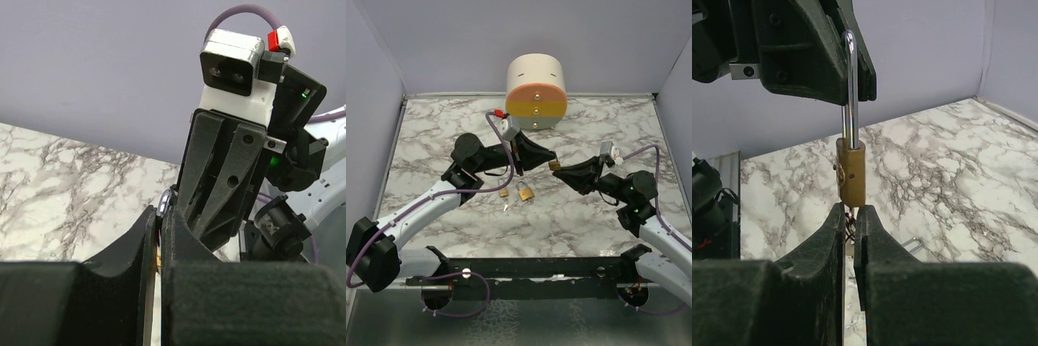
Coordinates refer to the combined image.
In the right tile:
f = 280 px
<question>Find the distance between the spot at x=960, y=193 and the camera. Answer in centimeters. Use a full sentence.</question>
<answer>In this image, the depth of the spot at x=960, y=193 is roughly 55.2 cm.</answer>
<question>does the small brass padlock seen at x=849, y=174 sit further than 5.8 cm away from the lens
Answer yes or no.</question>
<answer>yes</answer>
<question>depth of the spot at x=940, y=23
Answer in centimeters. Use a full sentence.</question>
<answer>The z-distance from the camera to the spot at x=940, y=23 is 75.6 cm.</answer>
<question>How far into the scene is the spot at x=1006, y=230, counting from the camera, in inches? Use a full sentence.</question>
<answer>Seen from the camera, the spot at x=1006, y=230 lies at a depth of 18.4 in.</answer>
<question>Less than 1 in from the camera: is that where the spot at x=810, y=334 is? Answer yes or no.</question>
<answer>no</answer>
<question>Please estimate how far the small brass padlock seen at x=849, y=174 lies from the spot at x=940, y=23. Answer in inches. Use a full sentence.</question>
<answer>As the crow flies, the small brass padlock seen at x=849, y=174 to the spot at x=940, y=23 is 30.4 in.</answer>
